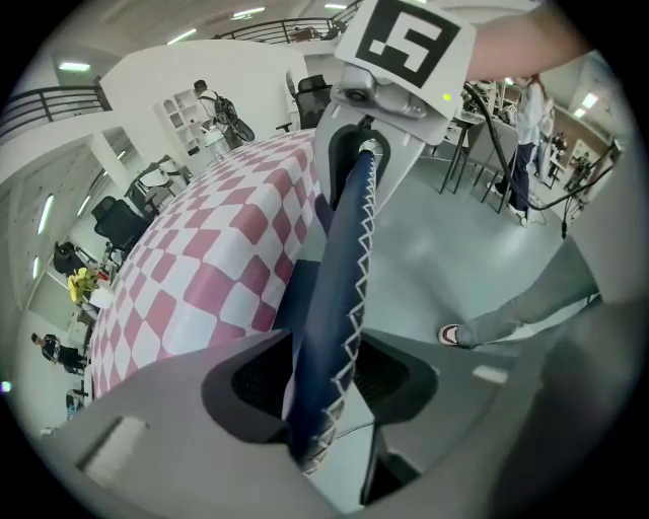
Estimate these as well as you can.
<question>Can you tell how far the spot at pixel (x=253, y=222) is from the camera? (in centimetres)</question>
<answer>26.4</answer>
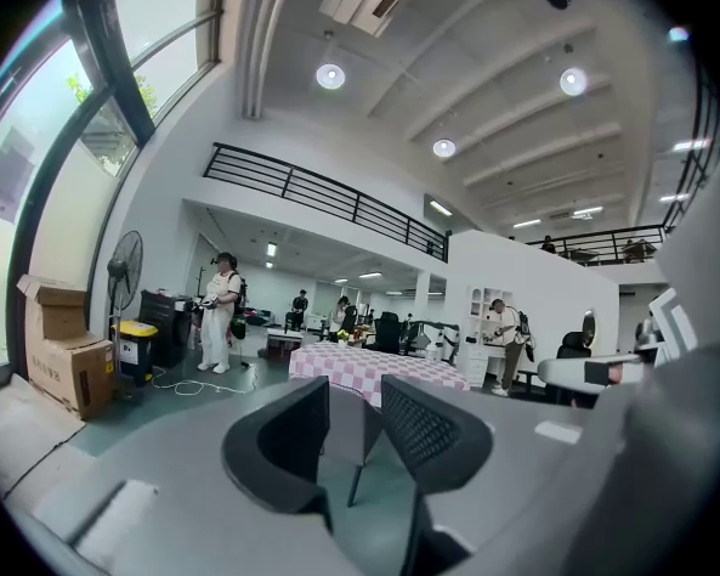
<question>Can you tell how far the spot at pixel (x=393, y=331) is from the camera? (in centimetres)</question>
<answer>309.9</answer>
